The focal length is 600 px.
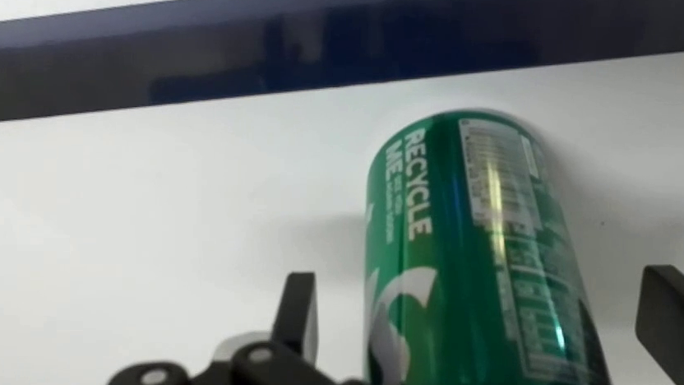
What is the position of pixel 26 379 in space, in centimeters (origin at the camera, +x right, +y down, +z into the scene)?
(-15.5, 9.2, 29.7)

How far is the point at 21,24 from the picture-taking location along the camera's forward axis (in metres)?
0.239

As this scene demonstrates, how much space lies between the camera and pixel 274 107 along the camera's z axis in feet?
0.596

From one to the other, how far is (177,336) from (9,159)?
0.104 metres

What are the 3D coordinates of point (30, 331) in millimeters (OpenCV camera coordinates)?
(-138, 62, 268)

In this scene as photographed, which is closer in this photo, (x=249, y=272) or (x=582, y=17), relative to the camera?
(x=582, y=17)

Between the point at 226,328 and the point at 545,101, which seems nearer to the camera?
the point at 545,101

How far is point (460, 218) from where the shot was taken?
15.0 centimetres

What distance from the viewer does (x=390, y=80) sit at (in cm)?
17.6

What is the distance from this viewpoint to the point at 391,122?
183 millimetres

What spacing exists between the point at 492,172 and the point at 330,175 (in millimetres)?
57

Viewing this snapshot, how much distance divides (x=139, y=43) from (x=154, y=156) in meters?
0.045

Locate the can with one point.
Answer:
(470, 265)

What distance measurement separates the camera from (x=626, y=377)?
273 mm

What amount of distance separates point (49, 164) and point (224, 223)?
58 mm

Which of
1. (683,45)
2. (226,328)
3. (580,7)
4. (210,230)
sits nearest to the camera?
(683,45)

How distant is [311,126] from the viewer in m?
0.185

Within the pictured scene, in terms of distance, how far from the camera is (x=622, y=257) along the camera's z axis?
218 mm
